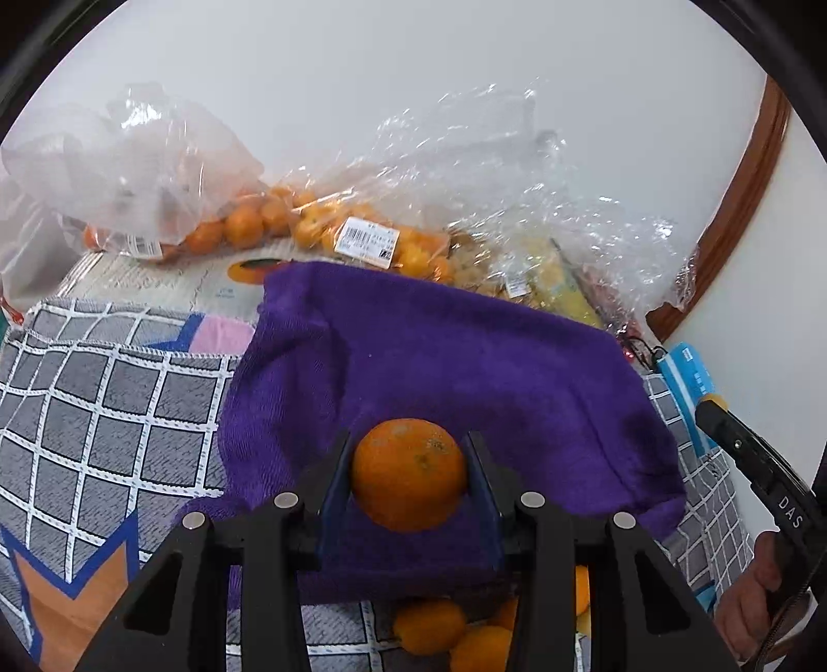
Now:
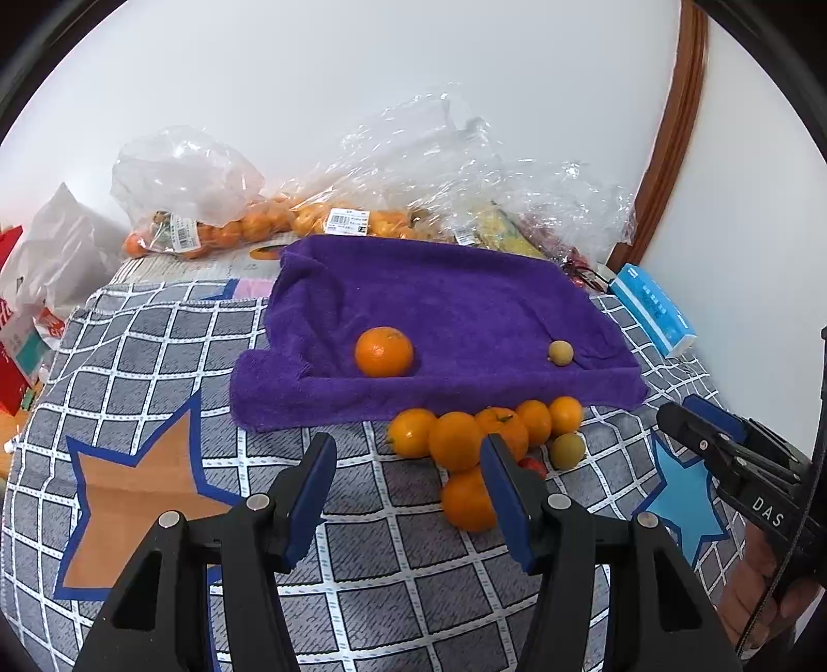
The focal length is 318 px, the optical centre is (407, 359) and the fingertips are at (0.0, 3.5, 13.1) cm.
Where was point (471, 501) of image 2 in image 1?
out of view
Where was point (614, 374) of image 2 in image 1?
[662, 510]
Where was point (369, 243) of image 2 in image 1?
[392, 286]
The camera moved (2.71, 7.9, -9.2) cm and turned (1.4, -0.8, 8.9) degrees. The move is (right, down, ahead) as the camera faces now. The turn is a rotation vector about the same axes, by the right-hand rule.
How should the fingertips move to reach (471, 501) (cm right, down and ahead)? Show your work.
Match in image 1: out of view, so can't triangulate
Depth ≈ 15.7 cm
Right of the camera ≈ 3.4 cm
Down from the camera ≈ 7.7 cm
From the fingertips = (right, down, depth) − fingertips = (3.4, 7.7, 15.7) − (0.0, 3.5, 13.1) = (3.4, 4.2, 2.6) cm
Between the fingers? no
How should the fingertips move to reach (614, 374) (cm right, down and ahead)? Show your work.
Match in image 1: (662, 510)
Lens distortion: too large to triangulate
Depth ≈ 25.4 cm
Right of the camera ≈ 19.5 cm
Down from the camera ≈ 1.4 cm
From the fingertips = (right, down, depth) − fingertips = (19.5, 1.4, 25.4) − (0.0, 3.5, 13.1) = (19.5, -2.1, 12.3) cm
Between the fingers? no
